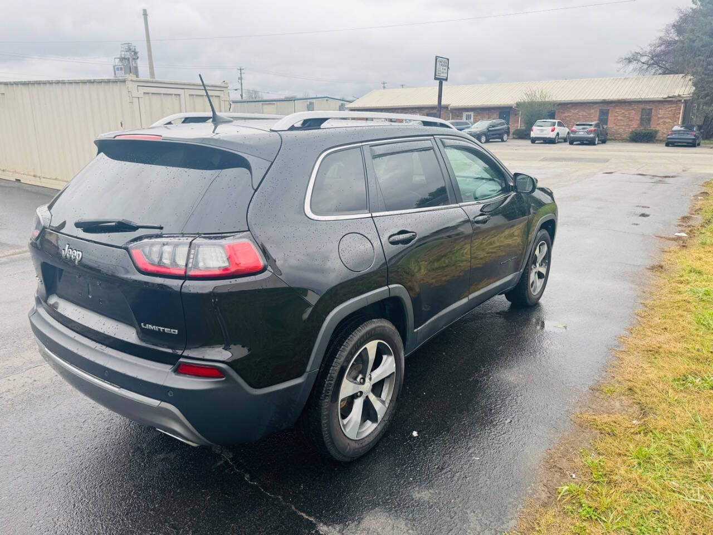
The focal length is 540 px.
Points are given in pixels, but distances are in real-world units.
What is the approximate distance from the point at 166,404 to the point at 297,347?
602mm

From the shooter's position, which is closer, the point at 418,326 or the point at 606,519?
the point at 606,519

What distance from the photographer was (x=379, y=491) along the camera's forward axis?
2740 mm

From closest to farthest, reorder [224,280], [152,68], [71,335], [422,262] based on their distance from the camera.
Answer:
[224,280] < [71,335] < [422,262] < [152,68]

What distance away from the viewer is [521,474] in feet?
9.37

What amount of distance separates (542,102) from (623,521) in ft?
153

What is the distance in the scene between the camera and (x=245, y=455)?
9.94 feet

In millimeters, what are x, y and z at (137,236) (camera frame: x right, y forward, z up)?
(-974, 2398, 137)

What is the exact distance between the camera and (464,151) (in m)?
4.12

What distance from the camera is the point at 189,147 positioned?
257cm

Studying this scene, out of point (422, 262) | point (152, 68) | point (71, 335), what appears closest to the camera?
point (71, 335)

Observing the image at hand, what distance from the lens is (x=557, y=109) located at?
46219 mm

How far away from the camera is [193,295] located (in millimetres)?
2203

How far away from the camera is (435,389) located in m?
3.76

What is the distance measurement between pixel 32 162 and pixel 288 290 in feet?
44.8

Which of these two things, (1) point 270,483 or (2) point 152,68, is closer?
(1) point 270,483

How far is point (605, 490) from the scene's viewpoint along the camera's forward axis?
2664mm

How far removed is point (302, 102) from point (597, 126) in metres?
33.7

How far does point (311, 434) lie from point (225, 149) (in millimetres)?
1459

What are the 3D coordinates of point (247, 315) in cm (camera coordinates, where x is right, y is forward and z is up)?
(-46, 229, -20)

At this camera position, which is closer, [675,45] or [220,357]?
[220,357]

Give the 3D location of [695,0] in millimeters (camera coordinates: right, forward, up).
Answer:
(24876, 39625, 19603)

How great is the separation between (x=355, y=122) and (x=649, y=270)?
4.99 meters
